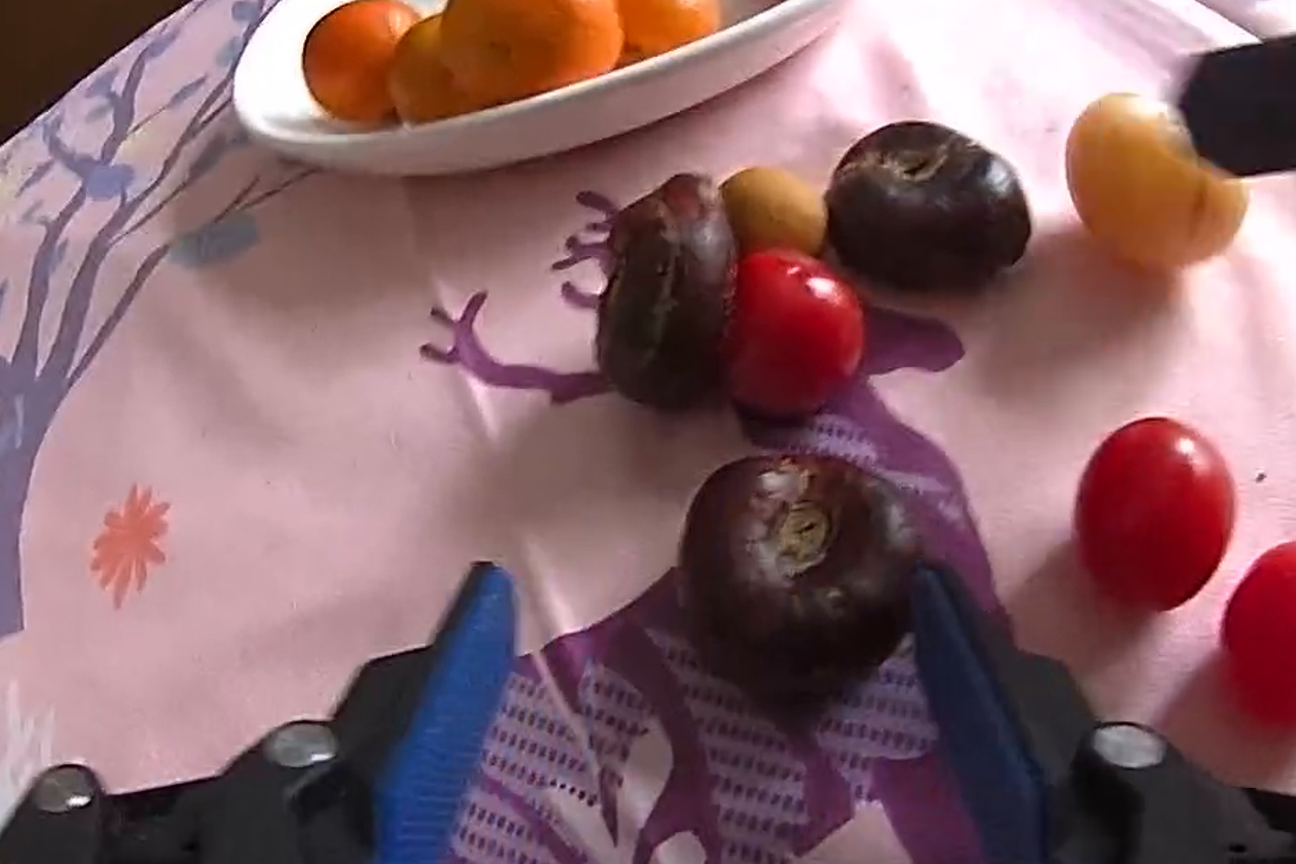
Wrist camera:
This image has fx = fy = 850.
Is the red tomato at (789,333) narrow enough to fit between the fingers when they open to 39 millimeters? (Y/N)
Y.
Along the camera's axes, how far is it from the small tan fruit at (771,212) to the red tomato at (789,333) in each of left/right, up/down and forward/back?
Right 2 millimeters, down 25 millimeters and back 19 millimeters.
